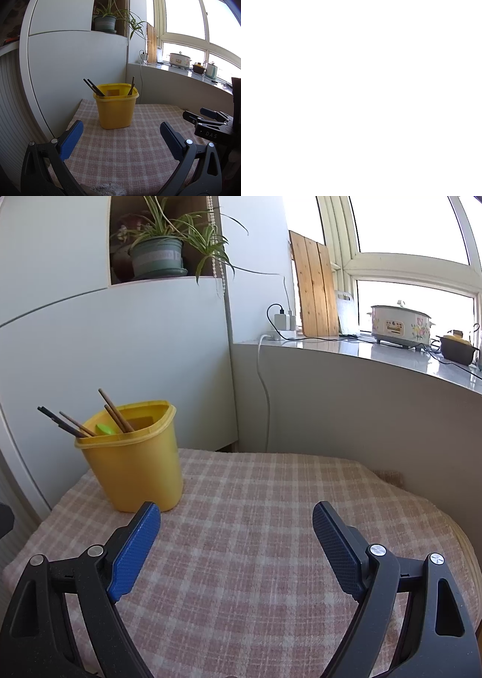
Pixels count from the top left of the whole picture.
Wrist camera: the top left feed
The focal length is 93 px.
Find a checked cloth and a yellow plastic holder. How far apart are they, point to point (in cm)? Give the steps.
Checked cloth: pixel (135, 150), depth ≈ 24.4 cm
Yellow plastic holder: pixel (115, 108), depth ≈ 28.0 cm
Difference in the image plane ≈ 14.2 cm
Depth difference = 28.0 − 24.4 = 3.6 cm
Straight-line distance = √(difference in the image plane² + depth difference²) = √(14.2² + 3.6²) = 14.6 cm
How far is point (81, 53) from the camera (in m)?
0.382
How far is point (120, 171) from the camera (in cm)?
18.2
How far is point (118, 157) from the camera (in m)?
0.223
